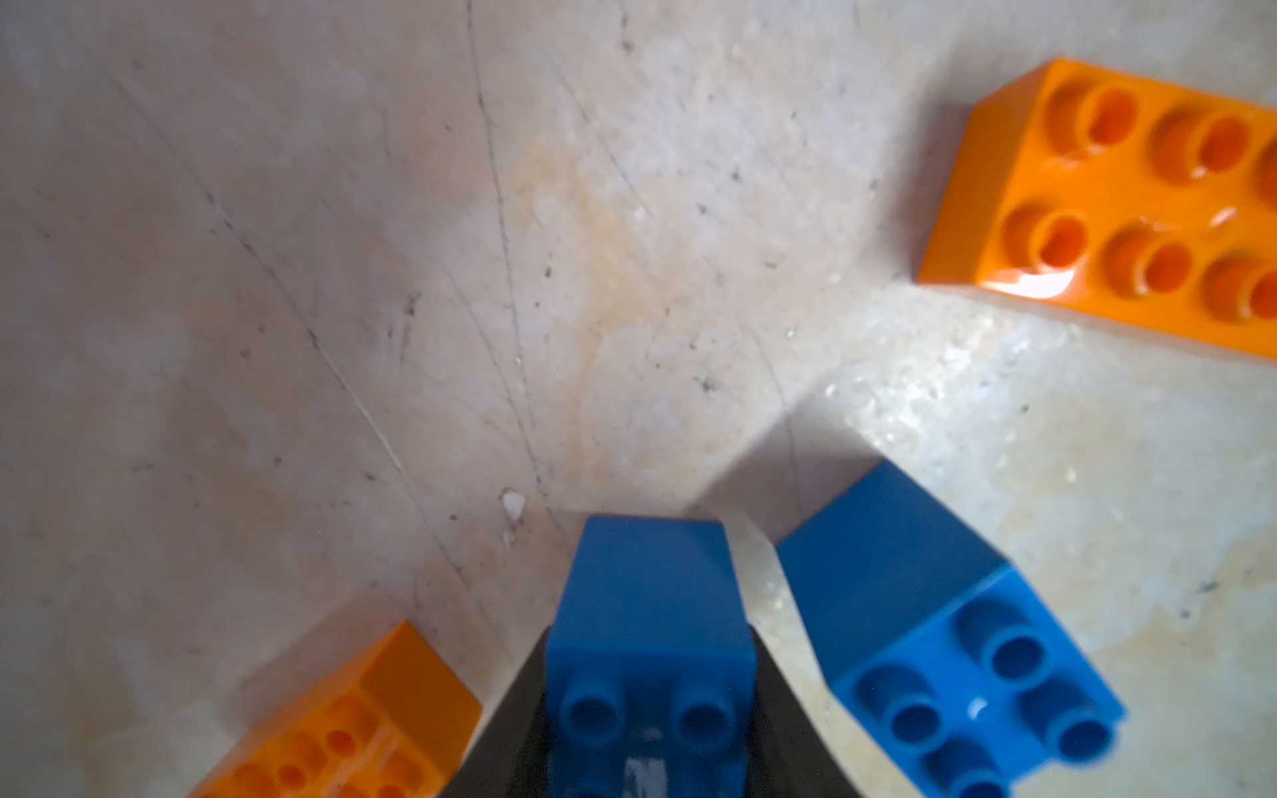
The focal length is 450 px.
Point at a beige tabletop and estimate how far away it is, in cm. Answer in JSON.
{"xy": [346, 276], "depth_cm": 9.5}
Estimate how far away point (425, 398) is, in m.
0.100
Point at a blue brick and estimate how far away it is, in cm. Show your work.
Position in the image: (650, 642)
Edge pixels: (546, 656), (756, 665)
Apparent span = √((756 - 546)² + (665 - 656)²) = 210 px
True span ≈ 3.2 cm
Distance = focal length × true span / apparent span = 450 × 3.2 / 210 = 6.9 cm
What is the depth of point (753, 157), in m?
0.085
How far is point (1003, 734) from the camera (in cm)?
7.0
